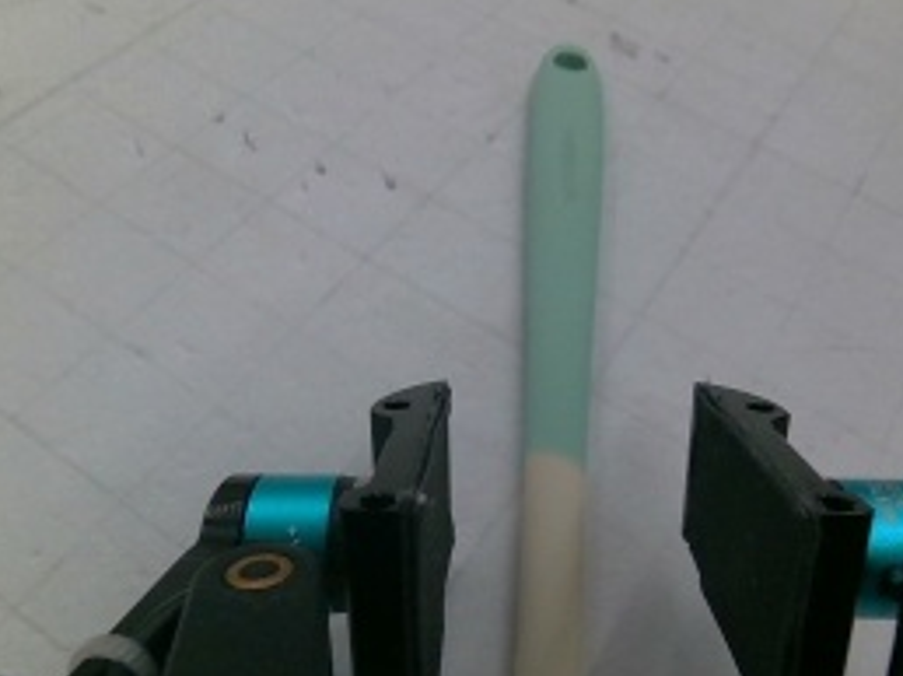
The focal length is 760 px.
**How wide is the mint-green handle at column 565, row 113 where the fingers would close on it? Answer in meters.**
Somewhere near 0.014 meters.

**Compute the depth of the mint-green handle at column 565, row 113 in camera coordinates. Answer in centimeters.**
Maybe 16.2 centimeters.

